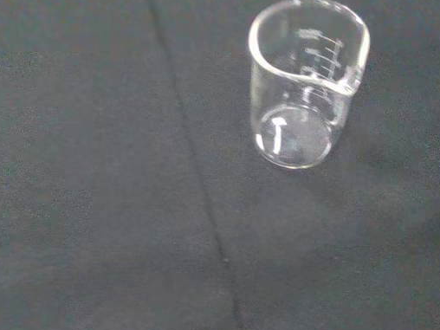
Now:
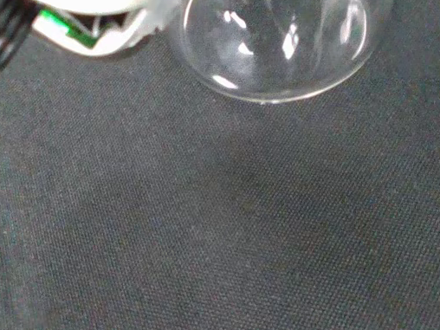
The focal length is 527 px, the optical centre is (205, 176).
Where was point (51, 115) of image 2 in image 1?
[230, 153]
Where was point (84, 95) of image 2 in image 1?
[243, 147]
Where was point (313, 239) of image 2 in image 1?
[331, 215]
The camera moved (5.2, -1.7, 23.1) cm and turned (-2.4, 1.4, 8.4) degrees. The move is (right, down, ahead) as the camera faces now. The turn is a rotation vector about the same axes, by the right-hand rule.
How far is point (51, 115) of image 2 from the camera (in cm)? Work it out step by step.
In image 1: (230, 153)
Lens distortion: small
With the camera's turn undone = (230, 153) rotated by (2.4, -1.4, -8.4) degrees = (212, 128)
Shift in x = 212 - 51 = 161 px
Pixels from centre = 212 - 205 = 7 px
Depth = (focal length * move right - pixels from centre * move ahead) / shift = (527 * 5.2 - 7 * 23.1) / 161 = (2740.4 - 161.7) / 161 = 2578.7 / 161 = 16.0 cm
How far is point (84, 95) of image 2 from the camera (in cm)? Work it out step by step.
In image 1: (243, 147)
Lens distortion: small
With the camera's turn undone = (243, 147) rotated by (2.4, -1.4, -8.4) degrees = (224, 121)
Shift in x = 224 - 84 = 140 px
Pixels from centre = 224 - 205 = 19 px
Depth = (focal length * move right - pixels from centre * move ahead) / shift = (527 * 5.2 - 19 * 23.1) / 140 = (2740.4 - 438.9) / 140 = 2301.5 / 140 = 16.4 cm
